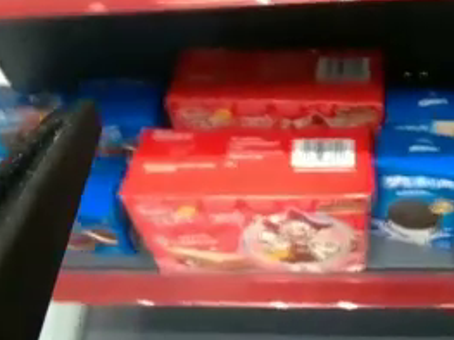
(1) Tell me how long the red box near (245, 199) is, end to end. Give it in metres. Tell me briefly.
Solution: At full length, the red box near (245, 199) measures close to 0.239 metres.
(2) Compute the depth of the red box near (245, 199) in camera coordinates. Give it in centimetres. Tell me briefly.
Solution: Along the camera's viewing axis, the red box near (245, 199) is 53.2 centimetres out.
